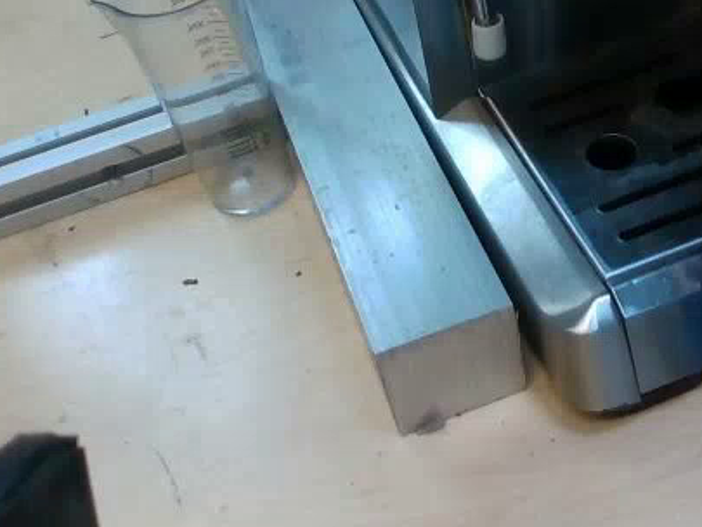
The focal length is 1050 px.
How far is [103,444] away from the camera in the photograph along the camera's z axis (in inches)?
16.43

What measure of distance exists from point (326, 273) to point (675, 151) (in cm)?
15.6

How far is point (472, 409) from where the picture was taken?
389mm

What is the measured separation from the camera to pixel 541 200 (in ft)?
1.238

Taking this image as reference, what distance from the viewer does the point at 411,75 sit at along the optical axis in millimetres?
443

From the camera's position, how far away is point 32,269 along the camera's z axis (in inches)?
19.40

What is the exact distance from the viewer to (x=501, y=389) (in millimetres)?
385

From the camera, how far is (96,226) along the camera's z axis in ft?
1.653

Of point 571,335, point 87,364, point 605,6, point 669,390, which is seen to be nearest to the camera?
point 571,335

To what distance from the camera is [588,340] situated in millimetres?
342

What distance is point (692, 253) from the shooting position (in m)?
0.346

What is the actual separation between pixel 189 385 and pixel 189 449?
1.19 inches

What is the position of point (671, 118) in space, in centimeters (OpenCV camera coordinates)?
(12.1, -5.5, 38.9)

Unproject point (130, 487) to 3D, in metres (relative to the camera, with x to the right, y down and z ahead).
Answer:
(-0.081, 0.084, 0.401)

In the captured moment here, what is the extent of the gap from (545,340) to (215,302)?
159mm

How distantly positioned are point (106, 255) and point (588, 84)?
0.229 m

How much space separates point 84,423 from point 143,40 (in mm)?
152

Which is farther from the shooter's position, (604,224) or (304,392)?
(304,392)

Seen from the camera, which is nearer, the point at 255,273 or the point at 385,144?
the point at 385,144

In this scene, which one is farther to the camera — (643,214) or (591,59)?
(591,59)

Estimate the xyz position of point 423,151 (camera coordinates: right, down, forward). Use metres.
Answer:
(0.029, -0.044, 0.414)

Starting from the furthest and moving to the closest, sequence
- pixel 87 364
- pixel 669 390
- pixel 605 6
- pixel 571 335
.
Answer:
pixel 87 364, pixel 605 6, pixel 669 390, pixel 571 335

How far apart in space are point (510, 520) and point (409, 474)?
4.1 centimetres
